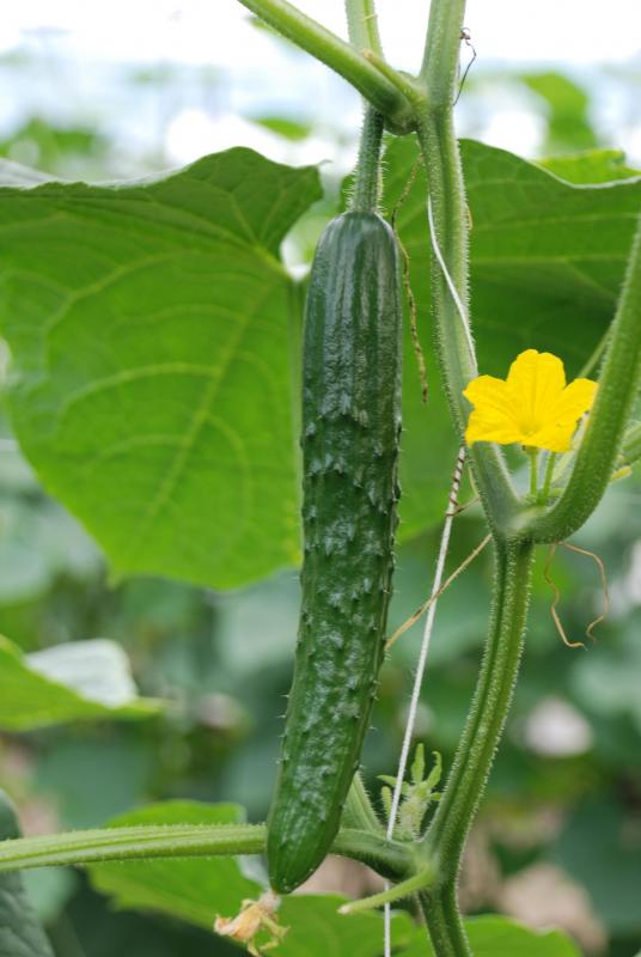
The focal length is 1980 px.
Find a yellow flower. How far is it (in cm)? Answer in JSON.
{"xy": [529, 404], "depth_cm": 60.5}
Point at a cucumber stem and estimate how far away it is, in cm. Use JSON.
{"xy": [368, 164], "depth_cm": 63.5}
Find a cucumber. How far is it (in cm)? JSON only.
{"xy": [339, 532], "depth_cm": 63.0}
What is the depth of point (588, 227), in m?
0.813
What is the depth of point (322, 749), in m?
0.615
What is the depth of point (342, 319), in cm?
63.3
